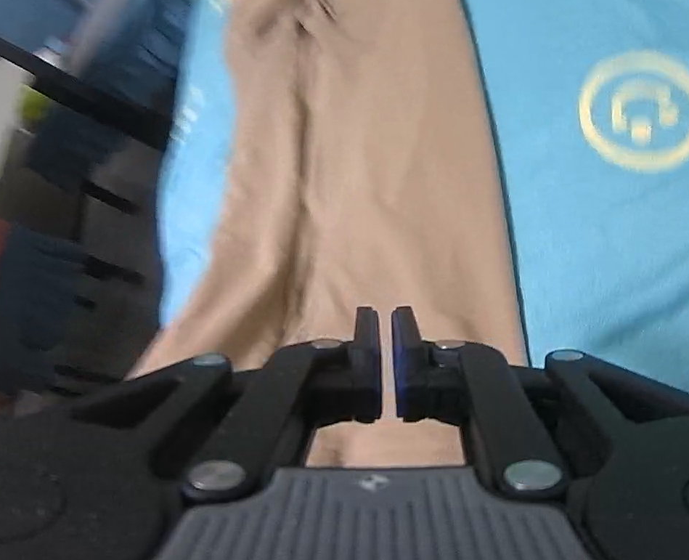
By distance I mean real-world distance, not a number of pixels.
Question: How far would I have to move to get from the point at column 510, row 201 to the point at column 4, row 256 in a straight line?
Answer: 129.3 centimeters.

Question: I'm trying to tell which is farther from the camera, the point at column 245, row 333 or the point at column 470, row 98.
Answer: The point at column 245, row 333.

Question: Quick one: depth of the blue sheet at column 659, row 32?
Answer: 25.8 centimeters.

